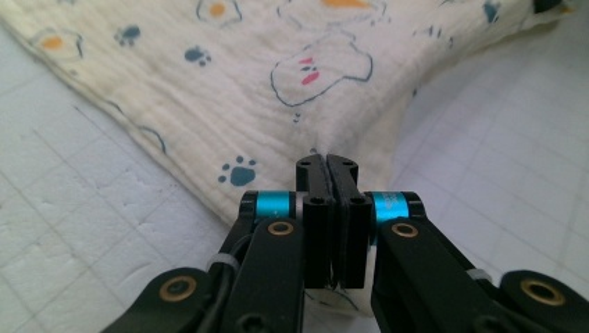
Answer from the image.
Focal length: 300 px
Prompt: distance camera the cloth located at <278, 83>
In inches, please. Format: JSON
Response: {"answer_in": 5.5}

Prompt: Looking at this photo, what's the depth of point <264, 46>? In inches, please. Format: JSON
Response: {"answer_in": 6.4}

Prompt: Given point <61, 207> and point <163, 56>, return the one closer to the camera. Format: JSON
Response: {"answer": "point <61, 207>"}

